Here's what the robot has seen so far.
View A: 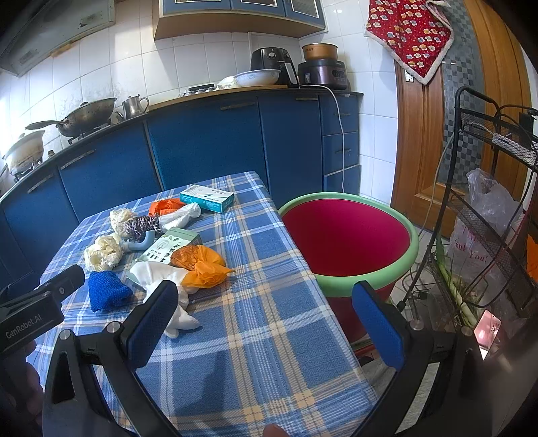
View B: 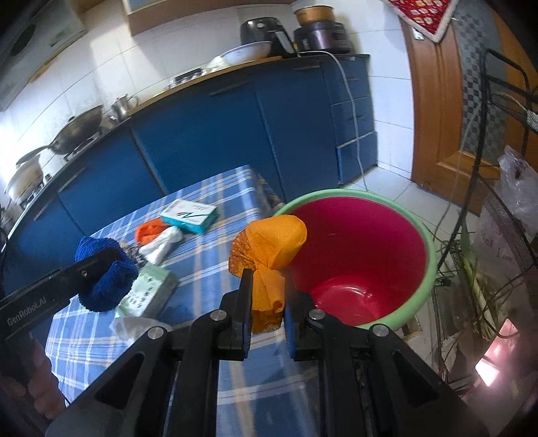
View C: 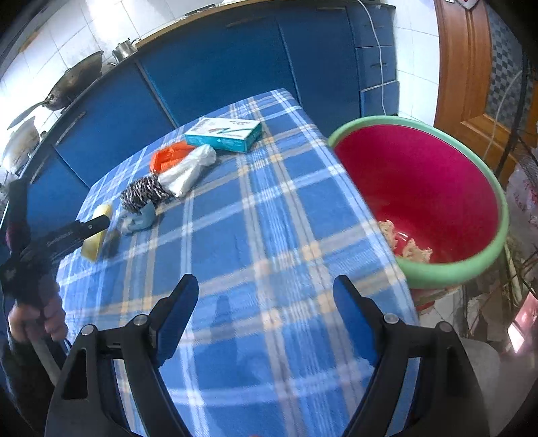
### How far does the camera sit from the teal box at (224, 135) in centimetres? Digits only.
22.3

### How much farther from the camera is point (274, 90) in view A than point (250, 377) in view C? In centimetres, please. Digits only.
66.0

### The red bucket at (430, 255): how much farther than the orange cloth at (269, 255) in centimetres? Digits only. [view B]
6.7

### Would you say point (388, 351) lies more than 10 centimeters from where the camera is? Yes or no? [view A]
no

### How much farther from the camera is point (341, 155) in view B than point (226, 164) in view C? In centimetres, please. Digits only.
82.5

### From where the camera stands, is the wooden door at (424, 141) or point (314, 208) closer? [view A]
point (314, 208)

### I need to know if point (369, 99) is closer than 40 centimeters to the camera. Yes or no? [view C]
no

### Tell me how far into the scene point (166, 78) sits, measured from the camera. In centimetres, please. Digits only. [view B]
83.6

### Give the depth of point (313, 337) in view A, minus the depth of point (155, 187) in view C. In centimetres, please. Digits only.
-6.8

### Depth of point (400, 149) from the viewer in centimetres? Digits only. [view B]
103.5

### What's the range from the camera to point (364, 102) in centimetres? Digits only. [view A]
106.9

